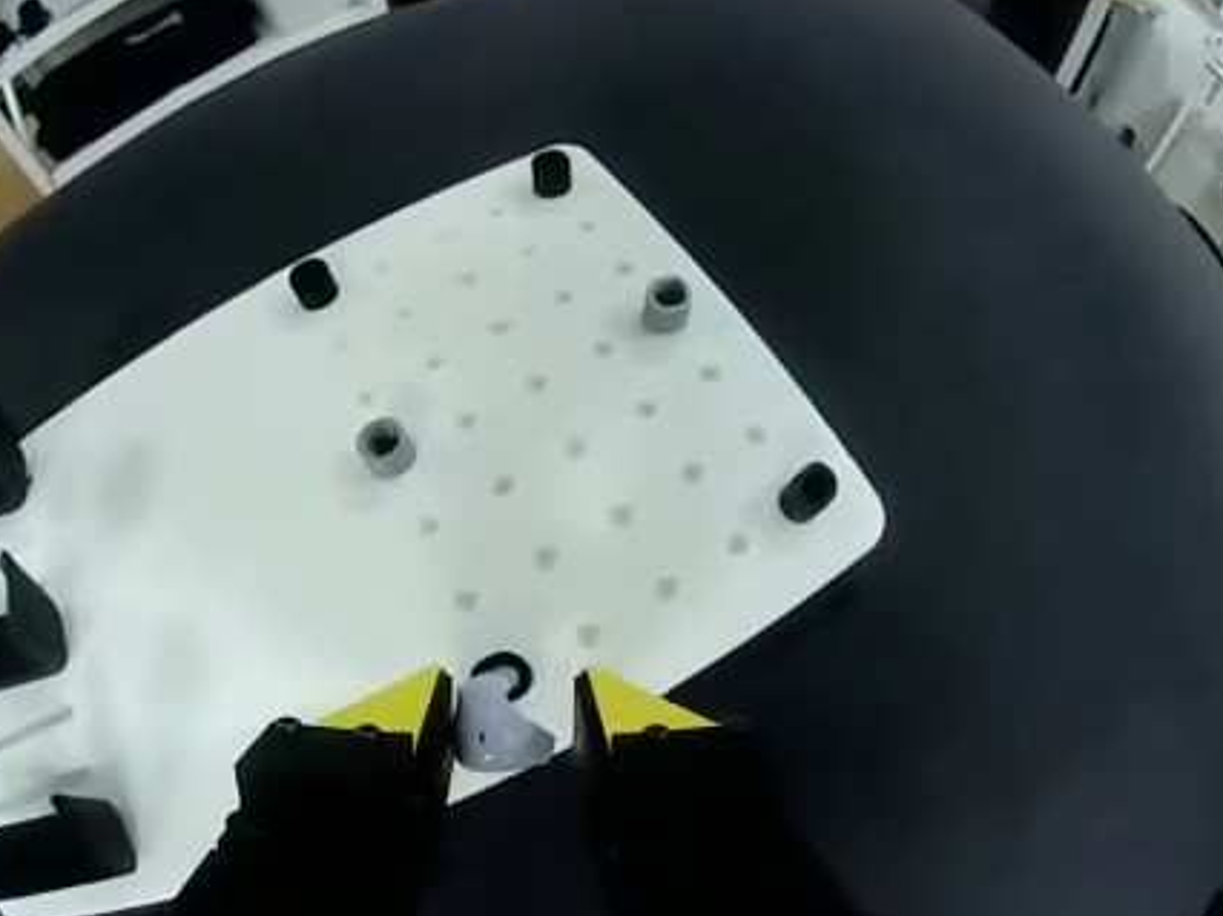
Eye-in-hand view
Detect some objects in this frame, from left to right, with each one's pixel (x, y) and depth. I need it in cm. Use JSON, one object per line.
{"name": "white metal shelf", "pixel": [265, 50], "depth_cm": 135.1}
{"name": "black cylinder", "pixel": [314, 285], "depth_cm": 16.2}
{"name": "black cylinder", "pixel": [552, 167], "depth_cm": 17.1}
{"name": "black cylinder", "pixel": [813, 489], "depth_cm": 12.9}

